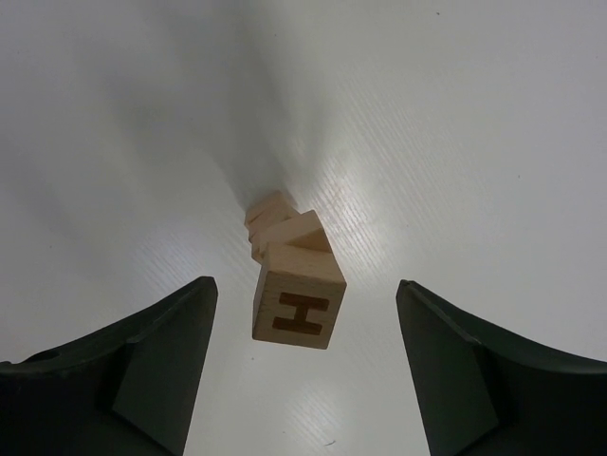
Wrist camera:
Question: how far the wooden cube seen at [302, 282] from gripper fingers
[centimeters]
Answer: 0.8

